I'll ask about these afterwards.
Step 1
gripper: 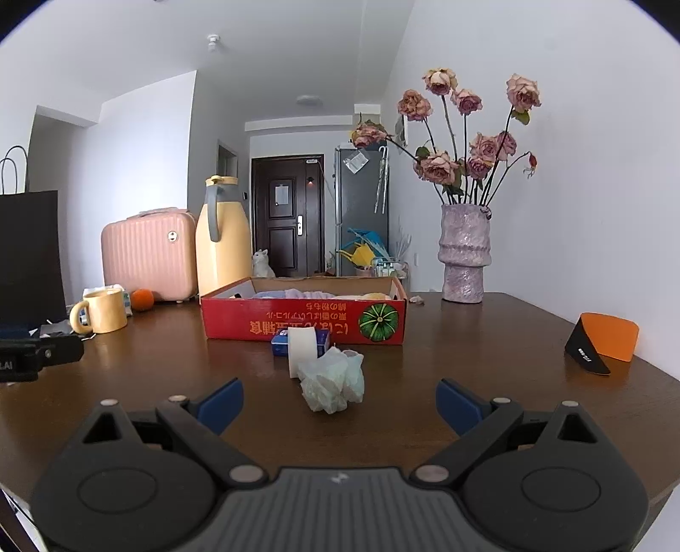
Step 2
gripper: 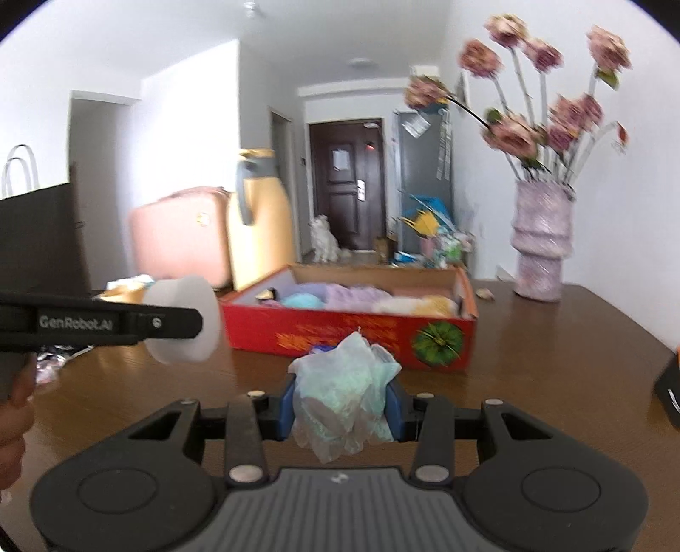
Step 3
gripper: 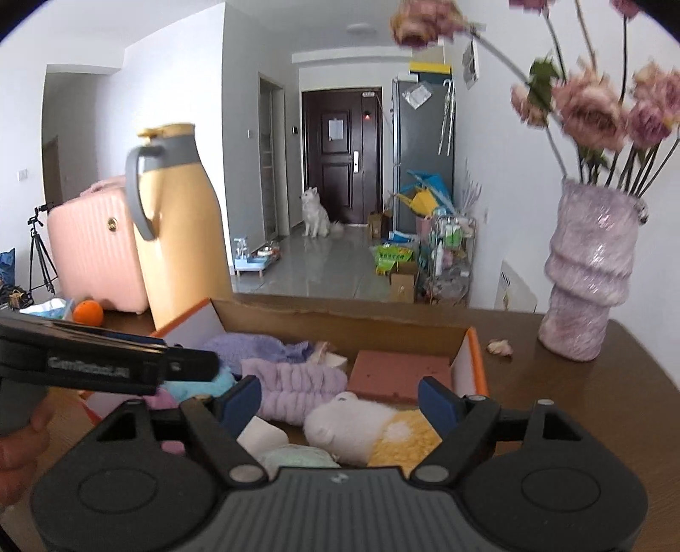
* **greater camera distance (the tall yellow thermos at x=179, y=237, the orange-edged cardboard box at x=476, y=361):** tall yellow thermos
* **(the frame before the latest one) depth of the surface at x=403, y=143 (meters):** 2.809
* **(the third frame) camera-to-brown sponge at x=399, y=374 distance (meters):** 0.307
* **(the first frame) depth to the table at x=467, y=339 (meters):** 0.487
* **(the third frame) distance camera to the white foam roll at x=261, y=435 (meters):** 0.204
